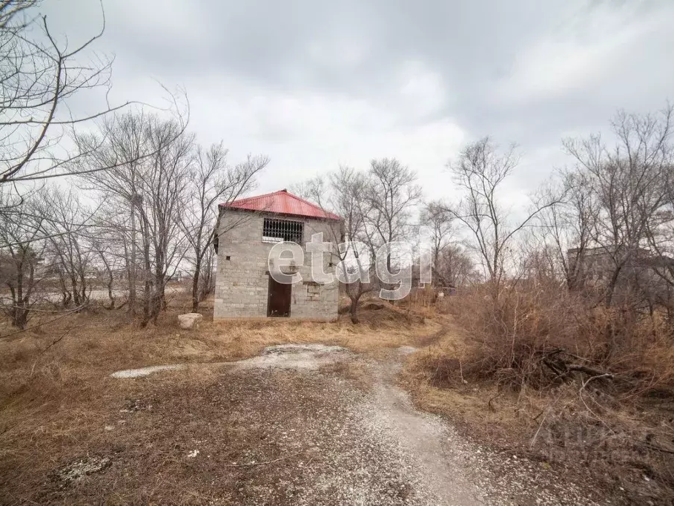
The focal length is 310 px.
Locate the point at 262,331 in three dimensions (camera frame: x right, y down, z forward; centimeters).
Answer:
(-255, 271, 1066)

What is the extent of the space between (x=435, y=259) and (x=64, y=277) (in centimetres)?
2317

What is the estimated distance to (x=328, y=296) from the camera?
13617mm

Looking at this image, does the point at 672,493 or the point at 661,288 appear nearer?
the point at 672,493

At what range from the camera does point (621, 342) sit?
574 centimetres

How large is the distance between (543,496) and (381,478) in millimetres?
1584

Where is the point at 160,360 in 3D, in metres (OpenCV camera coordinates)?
(-4.03, 2.49, 7.22)

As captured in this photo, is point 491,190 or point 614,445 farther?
point 491,190

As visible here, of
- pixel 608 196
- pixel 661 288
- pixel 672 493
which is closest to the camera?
pixel 672 493

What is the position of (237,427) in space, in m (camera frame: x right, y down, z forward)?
(-1.34, 2.38, 4.23)

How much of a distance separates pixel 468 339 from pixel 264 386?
4.59 m

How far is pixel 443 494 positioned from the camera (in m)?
2.97

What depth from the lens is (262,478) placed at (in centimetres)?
317

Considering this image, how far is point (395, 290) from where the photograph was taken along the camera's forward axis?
64.7 ft

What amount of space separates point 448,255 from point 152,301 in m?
20.9

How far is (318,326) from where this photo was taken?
488 inches

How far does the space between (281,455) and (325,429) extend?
812 mm

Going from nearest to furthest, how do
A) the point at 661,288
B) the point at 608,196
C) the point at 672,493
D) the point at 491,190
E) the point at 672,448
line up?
the point at 672,493
the point at 672,448
the point at 661,288
the point at 608,196
the point at 491,190

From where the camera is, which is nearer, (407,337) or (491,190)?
(407,337)

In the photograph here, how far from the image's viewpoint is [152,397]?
5.18 meters

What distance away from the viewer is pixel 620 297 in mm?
7608

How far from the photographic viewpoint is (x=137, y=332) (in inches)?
384

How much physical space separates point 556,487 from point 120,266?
1077cm
